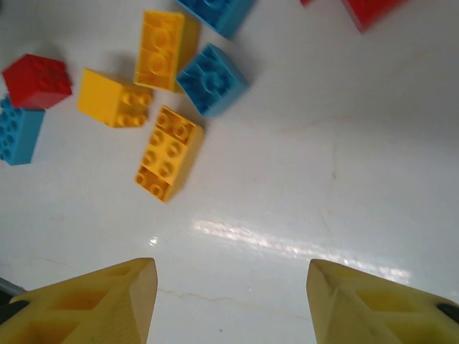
Input: Suppose a toy car drives from the yellow brick at column 115, row 102 straight to the photo's left side. Does it have to cross the middle of the photo?
Output: No.
Input: Going sideways from the left border of the picture to the yellow brick at column 115, row 102, would the path cross the blue brick at column 211, row 80's horizontal position?
Output: No.
